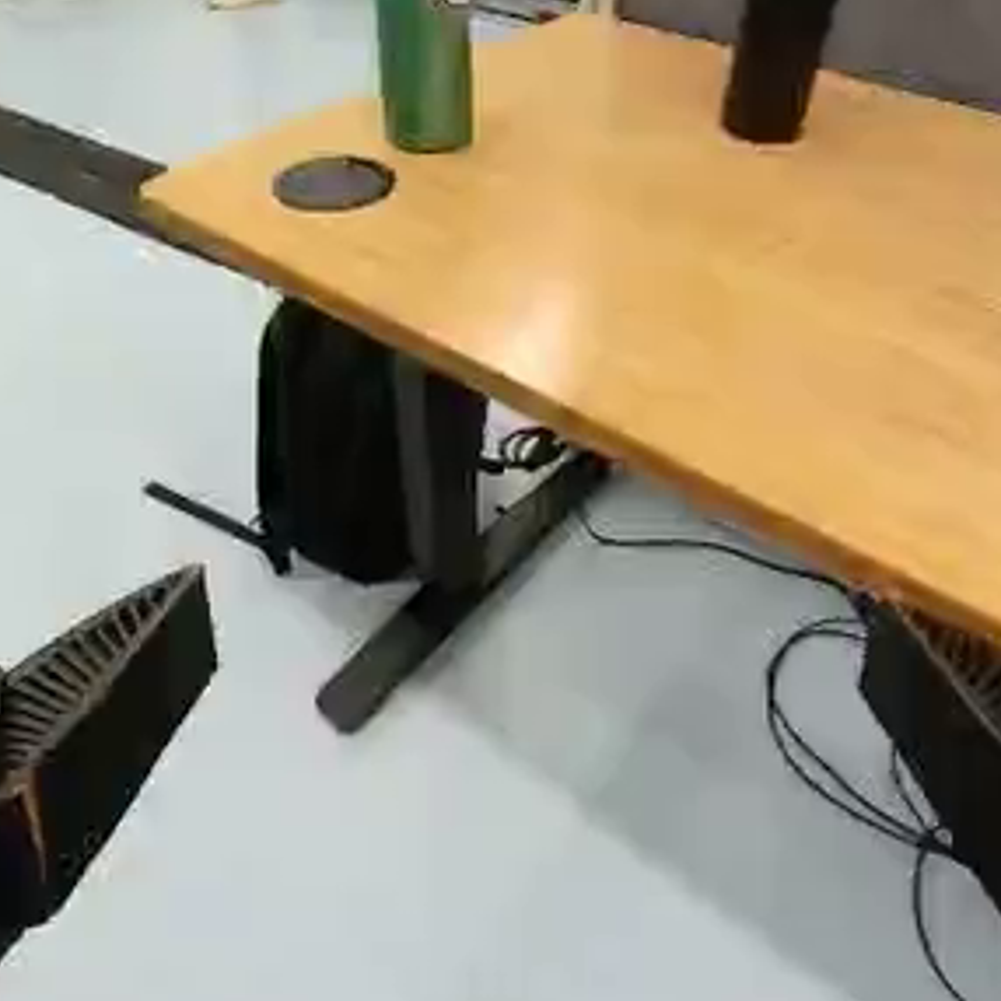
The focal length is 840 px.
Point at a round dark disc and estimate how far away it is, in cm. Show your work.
Position in the image: (330, 183)
Edges: (274, 183), (393, 183)
Size in pixels = 393 - 274 = 119 px
Physical size ~ 8.7 cm
Depth = focal length * physical size / size in pixels = 840 * 8.7 / 119 = 61.4 cm
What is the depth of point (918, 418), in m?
0.443
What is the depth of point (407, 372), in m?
0.834
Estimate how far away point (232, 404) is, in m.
1.447
